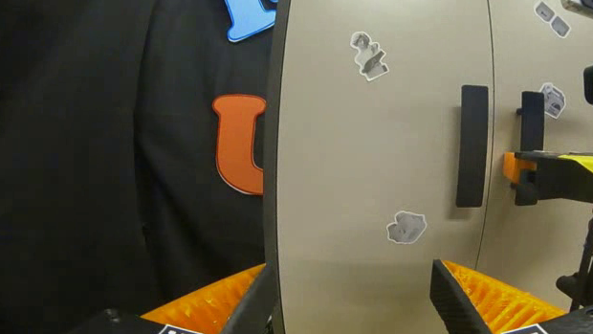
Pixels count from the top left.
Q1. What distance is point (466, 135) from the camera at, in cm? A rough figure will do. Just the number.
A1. 26

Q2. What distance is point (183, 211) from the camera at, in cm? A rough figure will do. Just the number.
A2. 76

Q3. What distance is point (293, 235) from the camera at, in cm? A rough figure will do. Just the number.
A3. 35

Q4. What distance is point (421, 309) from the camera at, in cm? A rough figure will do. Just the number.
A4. 34

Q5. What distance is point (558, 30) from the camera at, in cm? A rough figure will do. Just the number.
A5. 24

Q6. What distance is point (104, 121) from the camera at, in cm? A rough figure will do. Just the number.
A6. 61

